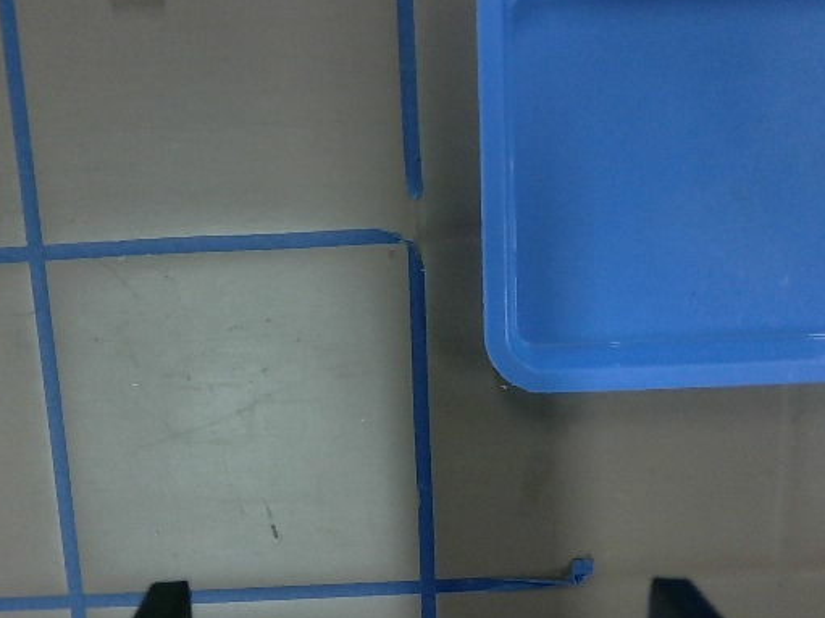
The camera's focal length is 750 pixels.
Aligning the claw with the blue tray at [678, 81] in the gripper's own frame takes 0.18 m to the right and 0.17 m up.
The remaining forward travel before the fingers are even with the blue tray is 0.32 m.
